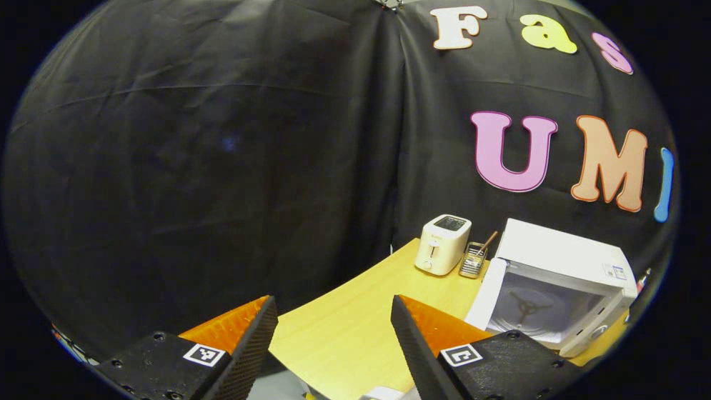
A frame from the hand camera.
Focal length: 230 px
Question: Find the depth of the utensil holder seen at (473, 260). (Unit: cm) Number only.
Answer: 64.1

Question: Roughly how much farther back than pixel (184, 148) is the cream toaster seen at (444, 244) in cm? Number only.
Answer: 24.0

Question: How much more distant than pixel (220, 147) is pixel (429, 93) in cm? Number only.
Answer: 36.4

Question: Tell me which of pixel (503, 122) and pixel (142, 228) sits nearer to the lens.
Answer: pixel (142, 228)

